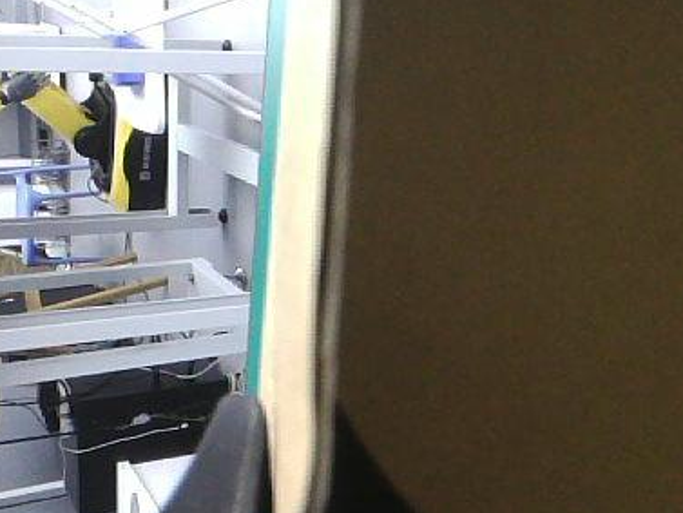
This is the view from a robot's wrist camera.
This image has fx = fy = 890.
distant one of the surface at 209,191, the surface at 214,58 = surface at 209,191
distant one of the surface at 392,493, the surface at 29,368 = surface at 29,368
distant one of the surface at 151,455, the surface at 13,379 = surface at 151,455
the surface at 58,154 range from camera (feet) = 13.8
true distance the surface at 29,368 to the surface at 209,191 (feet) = 4.1
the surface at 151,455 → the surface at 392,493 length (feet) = 7.3
